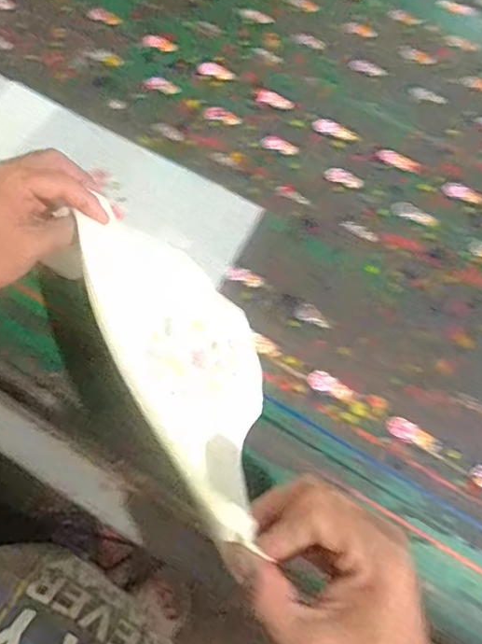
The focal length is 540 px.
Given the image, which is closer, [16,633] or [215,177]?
[16,633]

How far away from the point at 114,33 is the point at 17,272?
1.160 feet

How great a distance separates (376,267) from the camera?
0.537 m

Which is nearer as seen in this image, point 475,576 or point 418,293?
point 475,576

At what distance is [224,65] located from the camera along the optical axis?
589 mm

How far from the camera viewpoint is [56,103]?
543 mm

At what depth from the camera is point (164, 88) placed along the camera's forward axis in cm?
57.0

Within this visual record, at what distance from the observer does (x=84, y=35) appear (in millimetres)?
574

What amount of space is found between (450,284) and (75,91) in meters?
0.437

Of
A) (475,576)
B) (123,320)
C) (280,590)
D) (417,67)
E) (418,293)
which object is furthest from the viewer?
(417,67)

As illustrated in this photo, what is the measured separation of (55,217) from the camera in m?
0.420

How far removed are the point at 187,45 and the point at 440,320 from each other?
40.7 centimetres

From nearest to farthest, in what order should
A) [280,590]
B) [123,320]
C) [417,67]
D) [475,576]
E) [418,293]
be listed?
[280,590], [123,320], [475,576], [418,293], [417,67]

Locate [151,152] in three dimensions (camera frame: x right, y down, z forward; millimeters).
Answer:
(-94, -178, 545)

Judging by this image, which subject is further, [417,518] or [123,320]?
[417,518]

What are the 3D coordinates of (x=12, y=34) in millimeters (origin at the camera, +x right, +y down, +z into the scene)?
(-263, -330, 568)

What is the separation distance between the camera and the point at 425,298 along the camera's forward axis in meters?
0.532

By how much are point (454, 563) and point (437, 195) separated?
336 millimetres

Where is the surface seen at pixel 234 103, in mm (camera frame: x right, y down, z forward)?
(-7, -243, 576)

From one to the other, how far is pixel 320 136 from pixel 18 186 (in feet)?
1.094

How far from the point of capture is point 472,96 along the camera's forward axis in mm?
613

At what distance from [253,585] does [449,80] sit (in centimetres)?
56.5

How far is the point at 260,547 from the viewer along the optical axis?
1.110 ft
